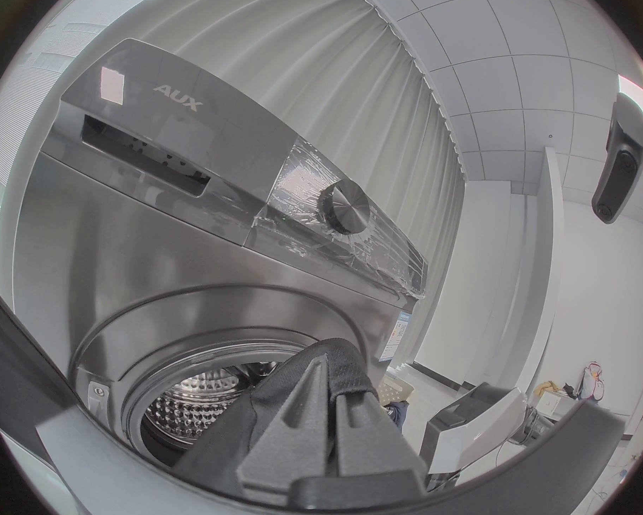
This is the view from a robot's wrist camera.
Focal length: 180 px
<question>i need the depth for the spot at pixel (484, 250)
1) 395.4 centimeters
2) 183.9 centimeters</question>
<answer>2)</answer>
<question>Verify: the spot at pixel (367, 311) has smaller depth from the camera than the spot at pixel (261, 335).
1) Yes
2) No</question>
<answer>2)</answer>
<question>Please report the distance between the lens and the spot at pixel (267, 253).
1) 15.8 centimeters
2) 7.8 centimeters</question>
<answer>1)</answer>
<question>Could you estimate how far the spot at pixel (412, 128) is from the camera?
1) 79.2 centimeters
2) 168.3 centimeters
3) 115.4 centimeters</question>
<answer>3)</answer>
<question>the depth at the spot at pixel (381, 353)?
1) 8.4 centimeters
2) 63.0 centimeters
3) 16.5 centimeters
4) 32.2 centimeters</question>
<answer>4)</answer>
